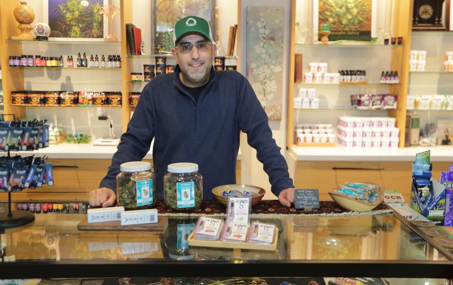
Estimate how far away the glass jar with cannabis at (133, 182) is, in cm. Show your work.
Endpoints: (135, 161), (135, 209)
Actual size ≈ 19.9 cm
Apparent size = 209 − 161 = 48 px
Focal length ≈ 410 px
Distance = focal length × actual size / apparent size = 410 × 19.9 / 48 = 170.0 cm
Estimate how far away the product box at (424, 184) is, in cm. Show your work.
Endpoints: (429, 150), (426, 217)
Actual size ≈ 33.9 cm
Apparent size = √((429 − 426)² + (217 − 150)²) = 67 px
Distance = focal length × actual size / apparent size = 410 × 33.9 / 67 = 207.4 cm
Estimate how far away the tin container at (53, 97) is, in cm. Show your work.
Endpoints: (44, 98), (59, 98)
Actual size ≈ 16.4 cm
Apparent size = 59 − 44 = 15 px
Distance = focal length × actual size / apparent size = 410 × 16.4 / 15 = 448.3 cm
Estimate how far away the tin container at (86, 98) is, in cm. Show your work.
Endpoints: (78, 98), (93, 98)
Actual size ≈ 15.8 cm
Apparent size = 93 − 78 = 15 px
Distance = focal length × actual size / apparent size = 410 × 15.8 / 15 = 431.9 cm
